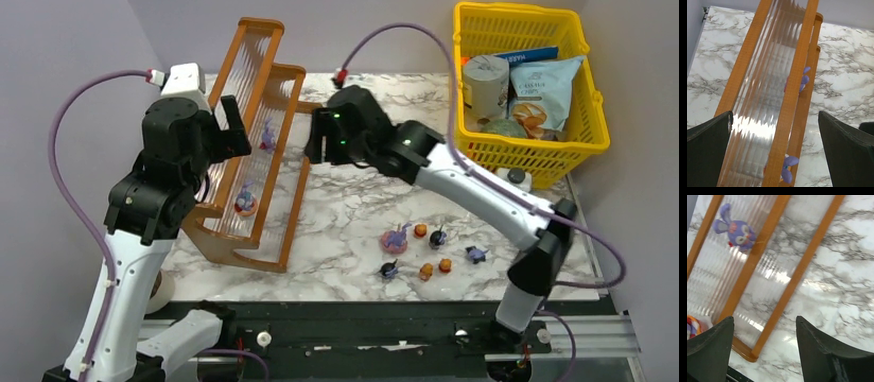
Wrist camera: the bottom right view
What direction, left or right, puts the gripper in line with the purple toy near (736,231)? Left.
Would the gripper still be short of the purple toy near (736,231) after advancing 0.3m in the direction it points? Nope.
